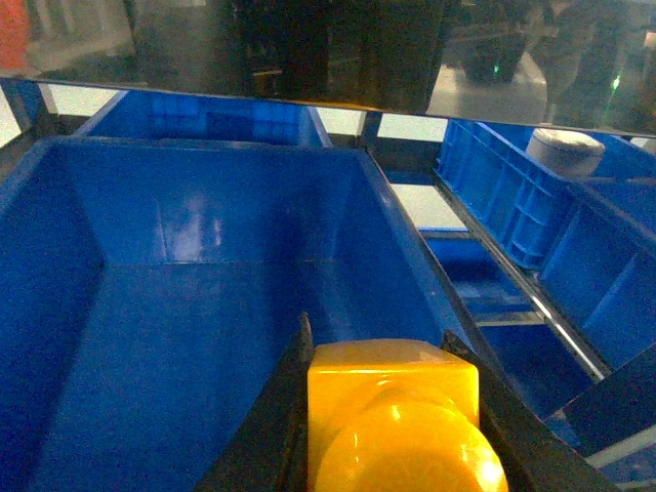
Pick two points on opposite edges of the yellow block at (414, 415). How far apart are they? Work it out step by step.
Physical size ~ 3.0 cm
Opposite edges: (308, 415), (479, 415)
Size in pixels = 479 - 308 = 171 px
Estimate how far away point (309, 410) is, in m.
0.07
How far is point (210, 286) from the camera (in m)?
0.53
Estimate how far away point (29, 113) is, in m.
0.78
